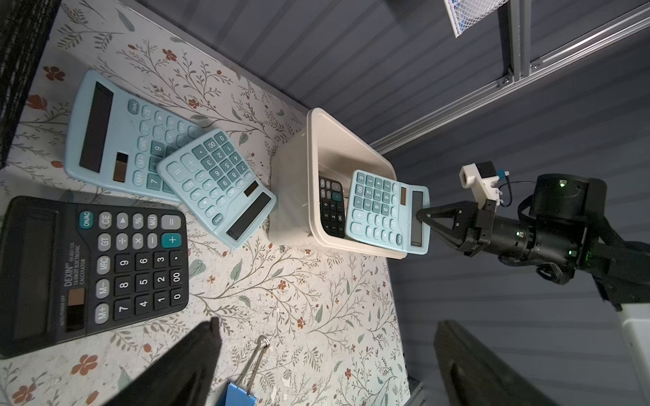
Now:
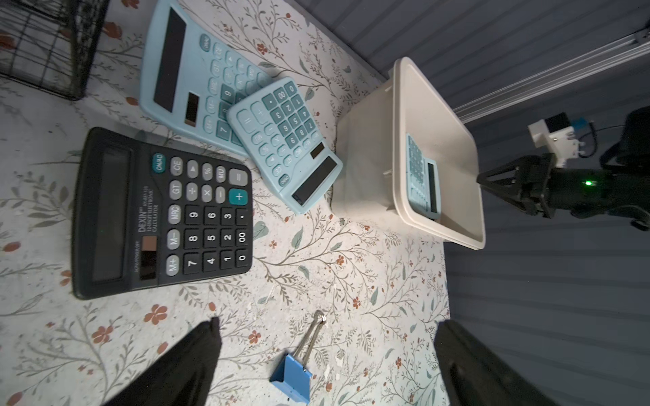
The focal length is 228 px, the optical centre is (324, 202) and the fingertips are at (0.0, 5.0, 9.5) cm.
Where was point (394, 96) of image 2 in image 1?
[307, 141]
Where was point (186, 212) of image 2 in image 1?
[116, 262]
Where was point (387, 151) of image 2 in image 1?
[305, 187]
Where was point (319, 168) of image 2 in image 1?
[254, 204]
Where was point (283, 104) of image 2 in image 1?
[213, 152]
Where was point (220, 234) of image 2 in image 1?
[153, 277]
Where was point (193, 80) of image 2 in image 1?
[121, 140]
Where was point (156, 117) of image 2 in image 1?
[83, 179]
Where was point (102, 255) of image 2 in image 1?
[24, 314]
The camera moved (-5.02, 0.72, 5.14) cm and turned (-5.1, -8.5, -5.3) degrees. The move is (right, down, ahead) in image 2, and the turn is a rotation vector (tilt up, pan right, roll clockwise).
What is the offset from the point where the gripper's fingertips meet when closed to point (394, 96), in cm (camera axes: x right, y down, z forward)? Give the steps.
In image 1: (307, 141)
Lens distortion: small
With the camera's turn undone = (307, 141) rotated by (5.1, 8.5, 5.3) degrees = (348, 119)
Disparity in x = 348 - 394 = -46 px
Pixels from centre = 348 - 324 = 24 px
Depth = (focal length * move right - pixels from centre * move ahead) / disparity = (228 * (-5.02) - 24 * 5.14) / (-46) = (-1144.56 - 123.36) / (-46) = -1267.92 / (-46) = 27.6 cm
Right of the camera ≈ 8.5 cm
Down from the camera ≈ -12.1 cm
From the fingertips = (right, down, depth) - fingertips = (8.5, -12.1, 27.6) - (0.0, 5.0, 9.5) = (8.5, -17.1, 18.1) cm
Between the fingers? no
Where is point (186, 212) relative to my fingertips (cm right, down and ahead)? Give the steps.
In image 1: (116, 262)
Lens distortion: small
With the camera's turn undone = (116, 262) rotated by (5.1, 8.5, 5.3) degrees = (170, 220)
Disparity in x = 170 - 186 = -16 px
Pixels from centre = 170 - 324 = -154 px
Depth = (focal length * move right - pixels from centre * move ahead) / disparity = (228 * (-5.02) - (-154) * 5.14) / (-16) = (-1144.56 - (-791.56)) / (-16) = -353 / (-16) = 22.1 cm
Right of the camera = (x - centre x) * depth / focal length = (186 - 324) * 22.1 / 228 = -13.4 cm
Down from the camera = (y - centre y) * depth / focal length = (212 - 202) * 22.1 / 228 = 1.0 cm
From the fingertips = (right, down, depth) - fingertips = (-13.4, 1.0, 22.1) - (0.0, 5.0, 9.5) = (-13.4, -4.0, 12.6) cm
Between the fingers? no
